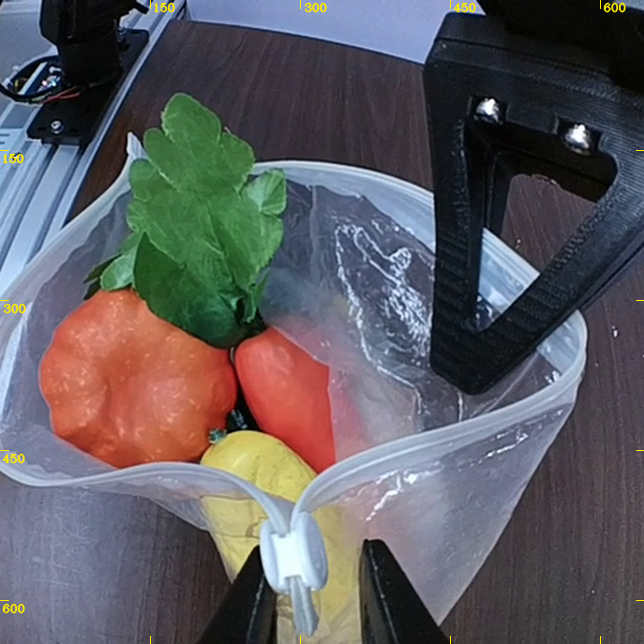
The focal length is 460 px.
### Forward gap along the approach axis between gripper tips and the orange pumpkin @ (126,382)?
Still 6.8 centimetres.

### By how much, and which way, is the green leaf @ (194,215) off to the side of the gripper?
Around 3.9 centimetres left.

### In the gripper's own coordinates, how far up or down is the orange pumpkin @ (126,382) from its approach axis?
Around 0.5 centimetres up, I think.

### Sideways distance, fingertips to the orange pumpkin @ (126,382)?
Looks like 6.9 centimetres left.

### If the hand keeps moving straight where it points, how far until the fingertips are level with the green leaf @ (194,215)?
7.7 centimetres forward.

